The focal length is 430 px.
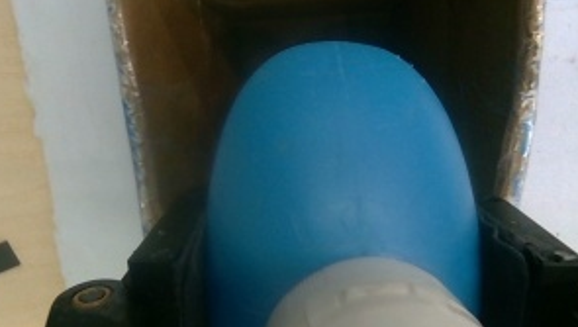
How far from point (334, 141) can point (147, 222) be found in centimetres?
5.4

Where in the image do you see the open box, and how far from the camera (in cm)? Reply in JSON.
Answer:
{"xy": [173, 98], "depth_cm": 13.4}

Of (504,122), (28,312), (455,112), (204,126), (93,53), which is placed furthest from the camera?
(28,312)

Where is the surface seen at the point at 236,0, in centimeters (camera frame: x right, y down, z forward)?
(-2.3, -7.0, 18.7)

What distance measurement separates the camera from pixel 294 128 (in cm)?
8.0

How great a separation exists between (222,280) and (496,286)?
52 mm

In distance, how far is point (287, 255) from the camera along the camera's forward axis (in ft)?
0.238

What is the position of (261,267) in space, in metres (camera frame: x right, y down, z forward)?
(-0.005, 0.018, 0.074)

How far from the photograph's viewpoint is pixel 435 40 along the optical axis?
0.537ft

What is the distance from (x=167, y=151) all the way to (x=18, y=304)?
29.6cm

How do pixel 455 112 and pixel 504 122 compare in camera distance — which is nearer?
pixel 504 122

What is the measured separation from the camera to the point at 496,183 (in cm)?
10.7

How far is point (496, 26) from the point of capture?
11.6 centimetres

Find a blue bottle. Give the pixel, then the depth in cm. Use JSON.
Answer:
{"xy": [339, 186], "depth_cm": 7.4}

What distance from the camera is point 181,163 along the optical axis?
128 millimetres

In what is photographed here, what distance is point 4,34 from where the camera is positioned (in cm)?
28.3

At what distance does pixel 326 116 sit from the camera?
0.264ft

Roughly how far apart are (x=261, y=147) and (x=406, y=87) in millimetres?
32

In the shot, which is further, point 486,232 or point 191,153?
point 191,153
